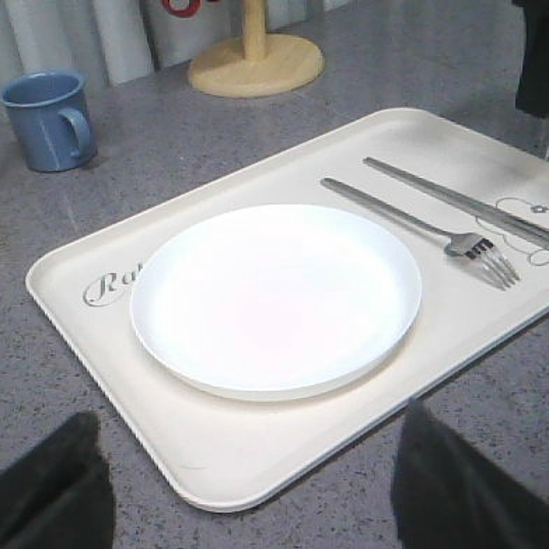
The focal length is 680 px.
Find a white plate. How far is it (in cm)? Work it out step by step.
Position in the image: (268, 301)
Edges: (130, 302), (419, 302)
Size in pixels = 419 - 130 = 289 px
Actual size ≈ 18.0 cm
Depth = focal length · actual size / size in pixels = 680 · 18.0 / 289 = 42.4 cm
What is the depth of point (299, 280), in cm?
46.2
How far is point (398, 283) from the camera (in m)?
0.438
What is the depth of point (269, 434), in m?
0.369
